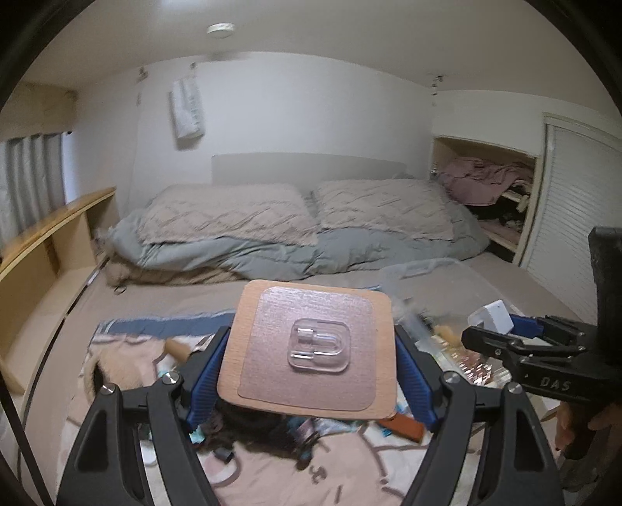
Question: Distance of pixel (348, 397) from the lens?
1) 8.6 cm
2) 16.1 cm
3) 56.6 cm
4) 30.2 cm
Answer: 1) 8.6 cm

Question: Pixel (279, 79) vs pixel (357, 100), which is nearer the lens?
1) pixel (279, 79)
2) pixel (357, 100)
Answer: 1) pixel (279, 79)

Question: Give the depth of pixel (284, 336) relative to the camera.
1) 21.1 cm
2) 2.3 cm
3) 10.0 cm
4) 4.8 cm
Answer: 3) 10.0 cm

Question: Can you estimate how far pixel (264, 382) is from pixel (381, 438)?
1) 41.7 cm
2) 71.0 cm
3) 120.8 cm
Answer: 1) 41.7 cm

